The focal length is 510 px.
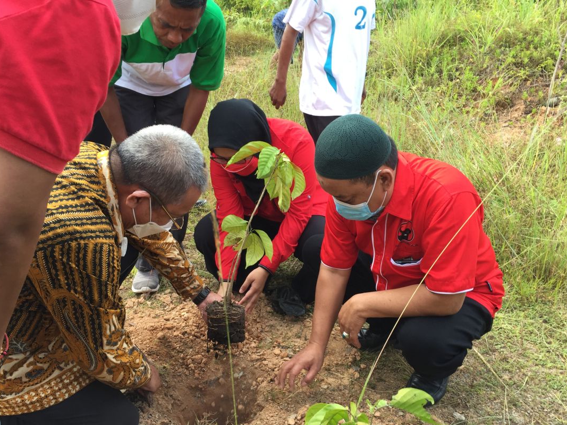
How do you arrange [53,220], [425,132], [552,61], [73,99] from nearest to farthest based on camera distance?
[73,99]
[53,220]
[425,132]
[552,61]

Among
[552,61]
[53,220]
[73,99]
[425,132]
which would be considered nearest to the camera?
[73,99]

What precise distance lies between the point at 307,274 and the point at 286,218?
0.35m

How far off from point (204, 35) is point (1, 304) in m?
2.20

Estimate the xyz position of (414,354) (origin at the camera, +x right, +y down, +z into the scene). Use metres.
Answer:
(0.55, 0.59, 2.12)

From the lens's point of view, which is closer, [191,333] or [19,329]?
[19,329]

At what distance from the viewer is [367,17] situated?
3.19 metres

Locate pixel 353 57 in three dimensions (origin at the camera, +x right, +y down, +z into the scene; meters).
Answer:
(0.44, -0.97, 3.18)

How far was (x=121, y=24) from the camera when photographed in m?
1.40

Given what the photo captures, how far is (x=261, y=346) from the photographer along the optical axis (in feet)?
8.81

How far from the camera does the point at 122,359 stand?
6.11 feet

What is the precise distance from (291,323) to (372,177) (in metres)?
1.28

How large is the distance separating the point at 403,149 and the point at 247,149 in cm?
218

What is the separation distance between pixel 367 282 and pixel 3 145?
1936 millimetres

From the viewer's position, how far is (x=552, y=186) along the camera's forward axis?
3.28 meters

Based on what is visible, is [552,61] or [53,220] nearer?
[53,220]

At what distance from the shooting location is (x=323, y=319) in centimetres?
221

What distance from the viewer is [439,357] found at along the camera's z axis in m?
2.09

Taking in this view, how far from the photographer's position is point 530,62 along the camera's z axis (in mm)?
4705

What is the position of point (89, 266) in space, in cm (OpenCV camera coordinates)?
(-62, 17, 163)

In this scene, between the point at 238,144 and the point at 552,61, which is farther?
the point at 552,61

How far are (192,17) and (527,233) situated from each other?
2.26 m

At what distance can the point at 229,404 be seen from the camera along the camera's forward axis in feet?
8.30
